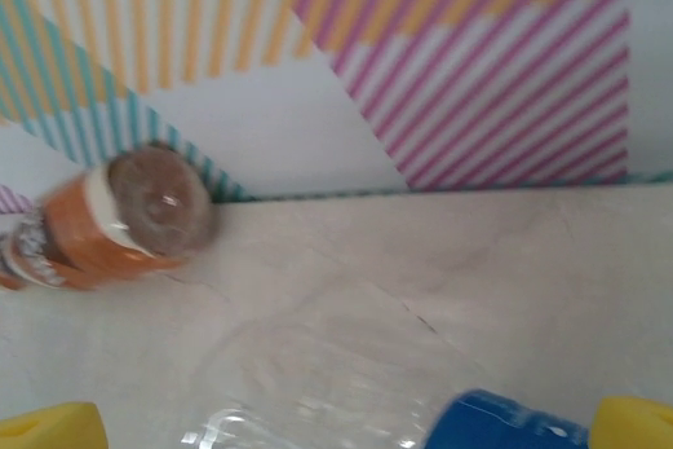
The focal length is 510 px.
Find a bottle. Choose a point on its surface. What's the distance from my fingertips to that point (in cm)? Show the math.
Where the fingertips would meet: pixel (345, 426), depth ~ 9.3 cm
Bottle: pixel (132, 219), depth ~ 21.4 cm
Ahead = object depth - fingertip depth = 21.4 - 9.3 = 12.1 cm
Right of the fingertips ~ -8.8 cm
Down from the fingertips ~ -4.2 cm
Straight-line distance = sqrt(ahead**2 + right**2 + down**2) = sqrt(12.1**2 + (-8.8)**2 + (-4.2)**2) = 15.5 cm
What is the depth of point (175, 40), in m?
0.17
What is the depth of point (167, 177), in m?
0.23
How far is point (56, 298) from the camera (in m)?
0.30
